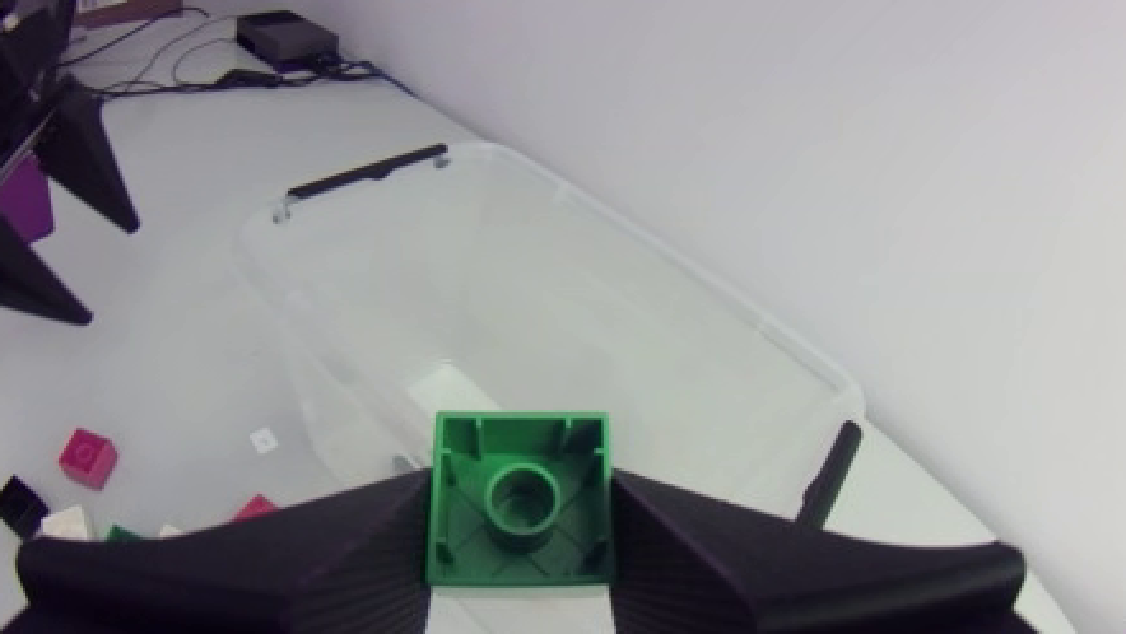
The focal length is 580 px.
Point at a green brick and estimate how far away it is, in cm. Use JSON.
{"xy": [520, 535], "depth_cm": 8.9}
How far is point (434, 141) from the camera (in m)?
0.744
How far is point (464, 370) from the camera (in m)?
0.447
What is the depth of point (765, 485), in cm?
28.8
